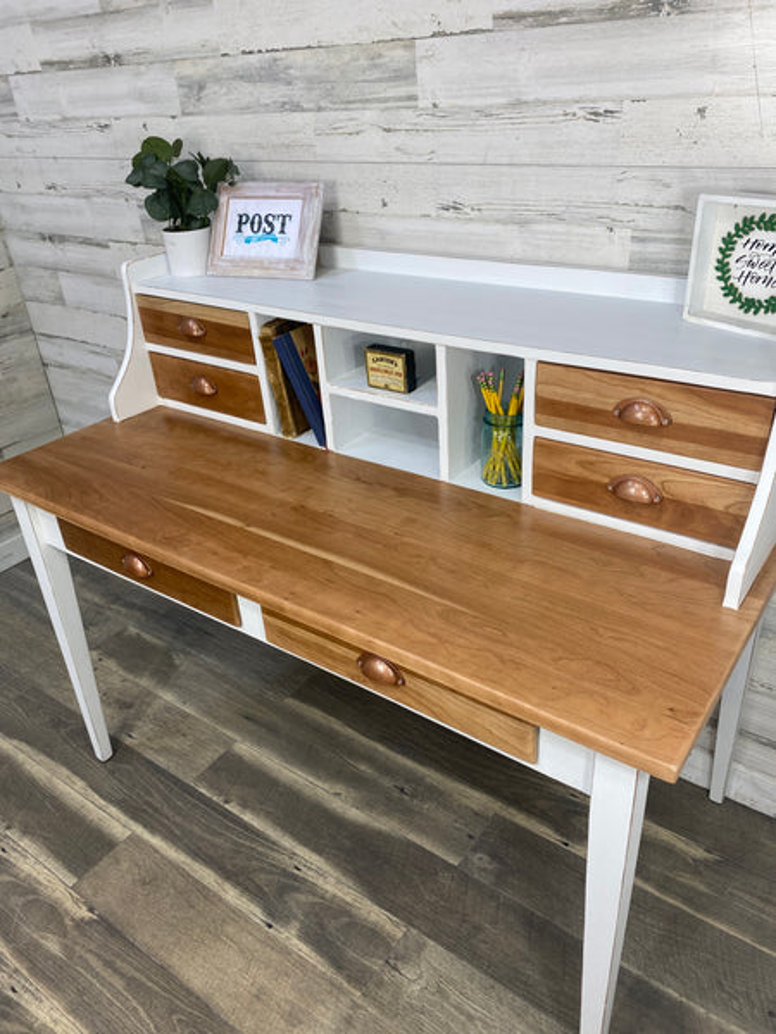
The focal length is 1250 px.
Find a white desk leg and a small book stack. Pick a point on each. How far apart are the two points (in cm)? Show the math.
White desk leg: at (64, 624), depth ≈ 251.4 cm
Small book stack: at (294, 376), depth ≈ 234.9 cm
Offset across the image ≈ 67.7 cm
Depth offset = 251.4 - 234.9 = 16.5 cm
Straight-line distance = sqrt(offset across the image^2 + depth offset^2) = sqrt(67.7^2 + 16.5^2) = 69.7 cm
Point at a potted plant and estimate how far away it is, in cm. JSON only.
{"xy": [181, 199], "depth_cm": 253.1}
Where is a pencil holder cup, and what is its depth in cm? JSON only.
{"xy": [502, 450], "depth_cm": 216.1}
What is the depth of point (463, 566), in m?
1.969
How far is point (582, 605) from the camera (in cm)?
186.2
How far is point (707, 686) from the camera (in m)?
1.706
